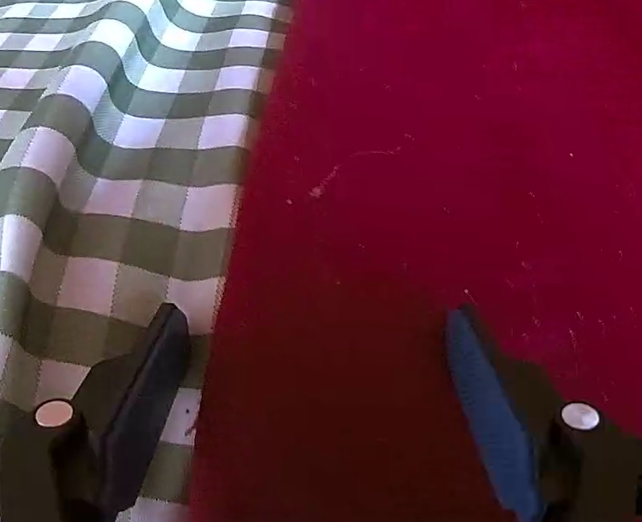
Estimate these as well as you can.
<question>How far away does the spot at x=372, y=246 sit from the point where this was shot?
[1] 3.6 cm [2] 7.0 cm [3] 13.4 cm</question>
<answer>3</answer>
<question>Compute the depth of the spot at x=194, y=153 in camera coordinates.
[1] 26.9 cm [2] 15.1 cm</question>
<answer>2</answer>
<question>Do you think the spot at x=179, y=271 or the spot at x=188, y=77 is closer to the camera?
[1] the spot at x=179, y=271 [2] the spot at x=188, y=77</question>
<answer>1</answer>
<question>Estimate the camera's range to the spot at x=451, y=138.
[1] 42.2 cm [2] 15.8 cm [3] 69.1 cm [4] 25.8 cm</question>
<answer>2</answer>
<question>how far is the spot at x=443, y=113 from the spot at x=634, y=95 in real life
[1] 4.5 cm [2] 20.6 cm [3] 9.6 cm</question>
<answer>3</answer>
